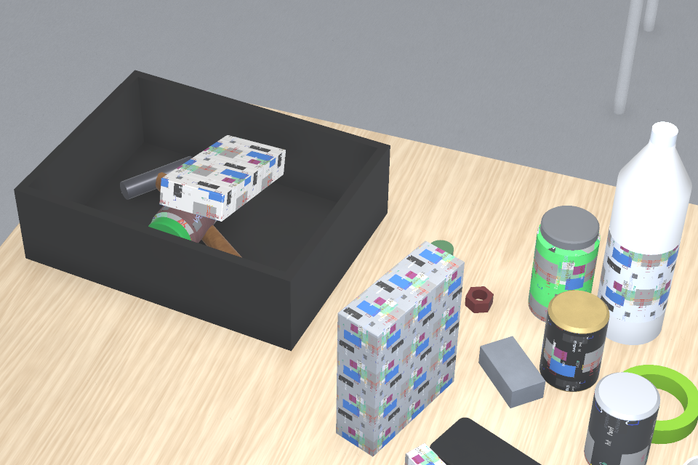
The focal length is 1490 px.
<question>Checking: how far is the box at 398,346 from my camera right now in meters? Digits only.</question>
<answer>1.67</answer>
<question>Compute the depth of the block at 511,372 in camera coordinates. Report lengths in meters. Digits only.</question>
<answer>1.81</answer>
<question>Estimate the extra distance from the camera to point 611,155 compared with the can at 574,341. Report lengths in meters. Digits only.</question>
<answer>1.66</answer>
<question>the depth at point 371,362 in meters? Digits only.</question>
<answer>1.65</answer>
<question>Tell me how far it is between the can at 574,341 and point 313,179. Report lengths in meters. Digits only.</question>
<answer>0.49</answer>
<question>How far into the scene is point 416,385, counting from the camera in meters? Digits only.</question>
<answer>1.76</answer>
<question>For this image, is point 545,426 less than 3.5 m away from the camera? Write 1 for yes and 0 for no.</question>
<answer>1</answer>
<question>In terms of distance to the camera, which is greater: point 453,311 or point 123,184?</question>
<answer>point 123,184</answer>
